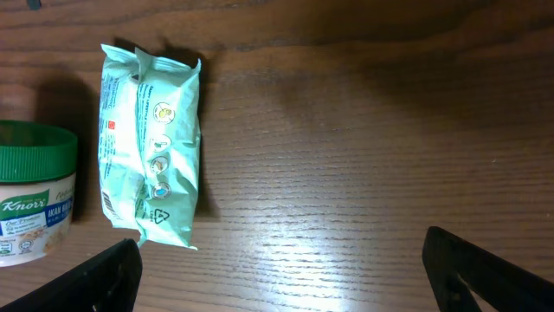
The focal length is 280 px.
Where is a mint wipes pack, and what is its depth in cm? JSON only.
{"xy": [149, 128], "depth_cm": 16.7}
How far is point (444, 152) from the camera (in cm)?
15.9
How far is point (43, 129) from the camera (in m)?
0.203
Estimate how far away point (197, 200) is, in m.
0.200
